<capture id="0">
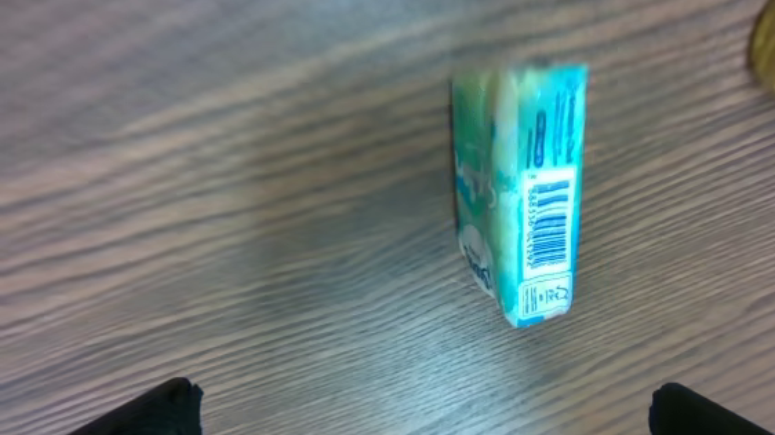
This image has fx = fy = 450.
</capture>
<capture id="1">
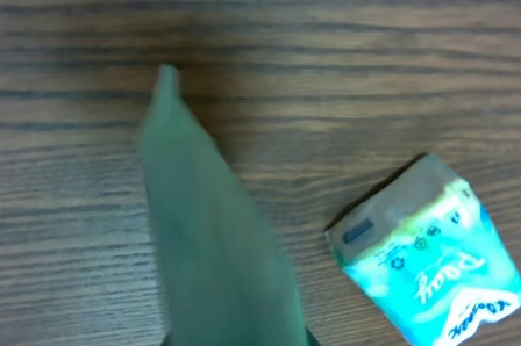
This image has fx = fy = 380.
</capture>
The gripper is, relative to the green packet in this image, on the left.
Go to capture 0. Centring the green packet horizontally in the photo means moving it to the left.
